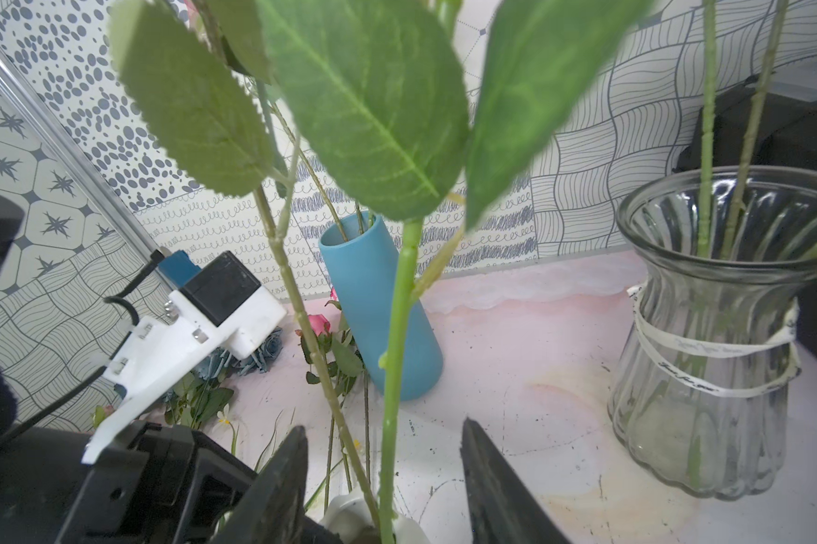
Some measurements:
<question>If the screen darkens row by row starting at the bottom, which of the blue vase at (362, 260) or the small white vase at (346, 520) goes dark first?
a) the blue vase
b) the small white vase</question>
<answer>b</answer>
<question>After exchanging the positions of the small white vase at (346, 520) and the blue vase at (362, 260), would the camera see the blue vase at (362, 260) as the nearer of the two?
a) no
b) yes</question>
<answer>b</answer>
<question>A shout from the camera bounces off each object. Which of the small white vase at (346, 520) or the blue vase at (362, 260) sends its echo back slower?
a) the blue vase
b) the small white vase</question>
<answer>a</answer>
